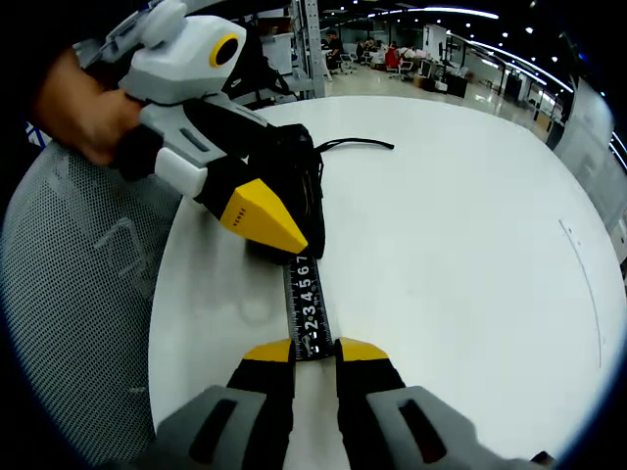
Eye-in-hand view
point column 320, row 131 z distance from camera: 11.5 inches
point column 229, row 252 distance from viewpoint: 6.9 inches
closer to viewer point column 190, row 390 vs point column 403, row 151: point column 190, row 390
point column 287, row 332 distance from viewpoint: 5.2 inches
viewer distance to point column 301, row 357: 4.3 inches
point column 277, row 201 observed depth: 4.4 inches
